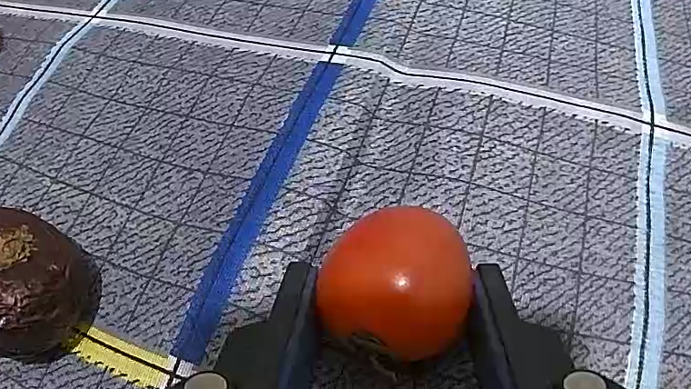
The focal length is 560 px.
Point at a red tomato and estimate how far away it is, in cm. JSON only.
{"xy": [396, 283], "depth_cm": 10.1}
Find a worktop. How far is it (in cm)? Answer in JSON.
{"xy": [487, 33], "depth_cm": 18.8}
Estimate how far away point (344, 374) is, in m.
0.114
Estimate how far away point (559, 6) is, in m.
0.199
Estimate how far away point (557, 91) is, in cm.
16.9
